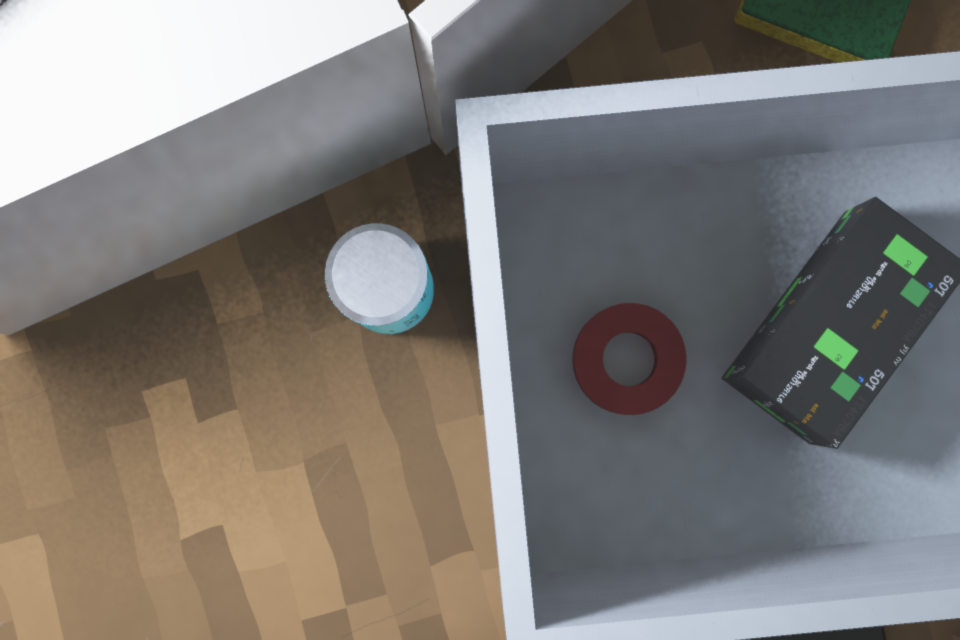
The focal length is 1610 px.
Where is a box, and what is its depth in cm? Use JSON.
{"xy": [845, 323], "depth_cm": 88.2}
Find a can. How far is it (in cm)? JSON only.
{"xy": [379, 278], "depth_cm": 82.8}
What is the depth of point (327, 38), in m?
0.65
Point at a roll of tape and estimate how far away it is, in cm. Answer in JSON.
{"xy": [660, 344], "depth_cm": 93.9}
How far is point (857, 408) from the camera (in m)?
0.88
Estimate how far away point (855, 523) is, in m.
0.95
